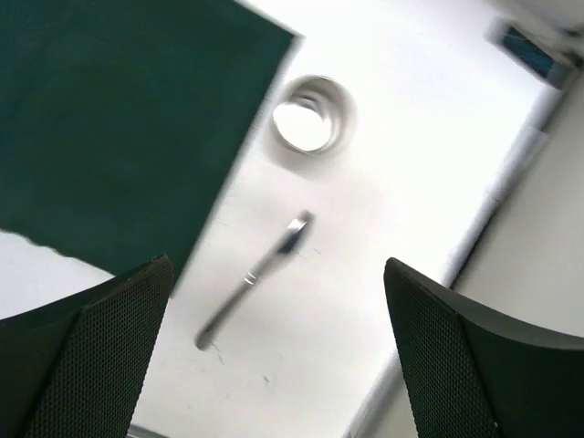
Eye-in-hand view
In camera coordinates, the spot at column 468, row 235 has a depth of 503 mm.
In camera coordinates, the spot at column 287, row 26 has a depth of 421 mm.
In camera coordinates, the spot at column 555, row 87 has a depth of 491 mm.
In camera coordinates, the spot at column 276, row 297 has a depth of 469 mm.
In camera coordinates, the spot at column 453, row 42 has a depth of 456 mm.
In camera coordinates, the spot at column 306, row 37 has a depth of 426 mm.
